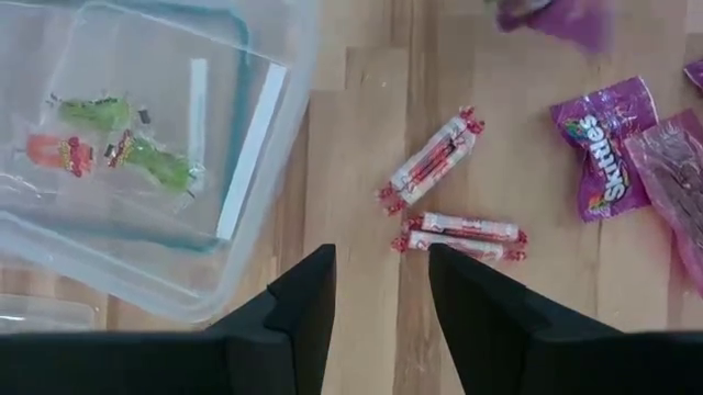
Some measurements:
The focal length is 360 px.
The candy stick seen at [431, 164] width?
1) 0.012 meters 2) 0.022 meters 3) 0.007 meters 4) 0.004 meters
2)
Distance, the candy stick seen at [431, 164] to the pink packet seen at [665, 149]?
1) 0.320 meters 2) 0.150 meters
2)
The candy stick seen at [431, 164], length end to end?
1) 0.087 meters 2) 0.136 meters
1)
